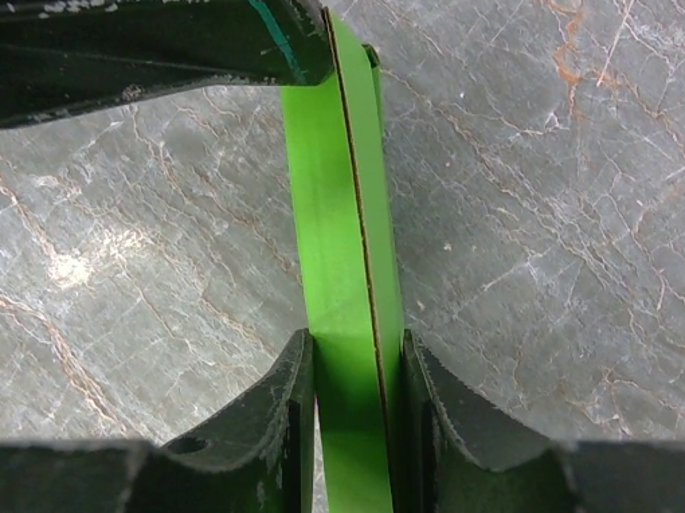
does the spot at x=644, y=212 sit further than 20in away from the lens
no
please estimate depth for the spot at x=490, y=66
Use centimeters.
21.6cm
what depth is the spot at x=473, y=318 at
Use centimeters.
21.3cm
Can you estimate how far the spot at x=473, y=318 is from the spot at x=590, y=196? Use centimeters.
7.0cm
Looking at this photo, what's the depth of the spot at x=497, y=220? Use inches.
8.4in
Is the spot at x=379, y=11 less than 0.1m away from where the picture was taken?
no
